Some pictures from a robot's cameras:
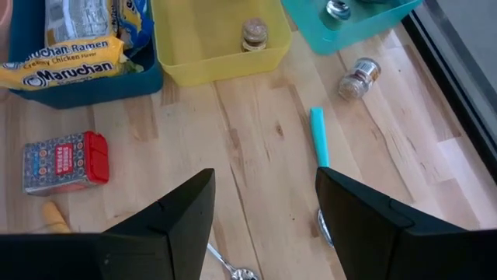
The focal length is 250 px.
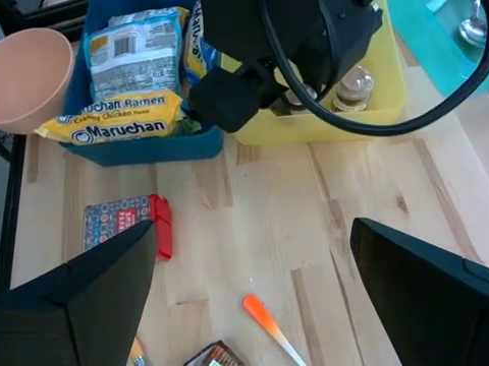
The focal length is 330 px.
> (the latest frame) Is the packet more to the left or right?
left
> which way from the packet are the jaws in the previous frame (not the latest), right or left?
right
